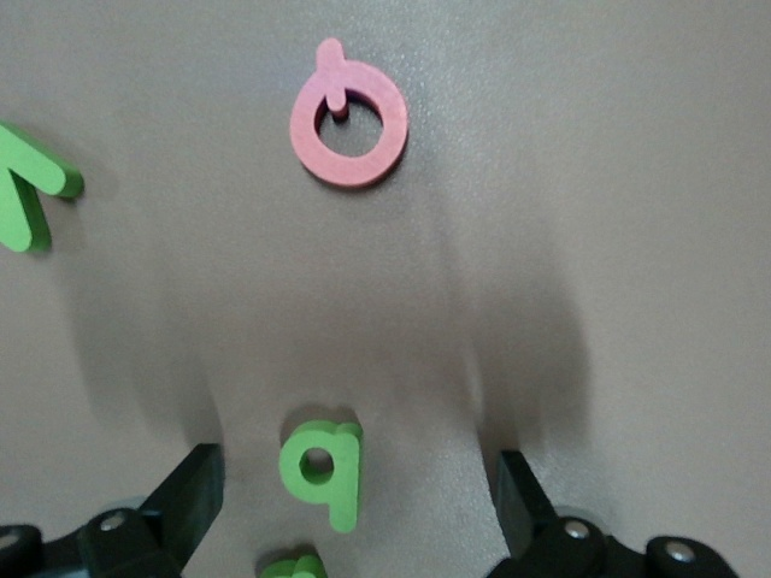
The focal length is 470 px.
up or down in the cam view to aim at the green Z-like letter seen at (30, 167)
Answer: up
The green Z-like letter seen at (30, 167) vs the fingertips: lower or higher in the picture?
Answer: higher
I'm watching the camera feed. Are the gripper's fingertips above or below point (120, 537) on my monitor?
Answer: above
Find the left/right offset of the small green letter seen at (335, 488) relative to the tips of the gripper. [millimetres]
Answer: left by 6mm
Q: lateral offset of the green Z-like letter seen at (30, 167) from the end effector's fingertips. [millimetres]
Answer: left by 94mm
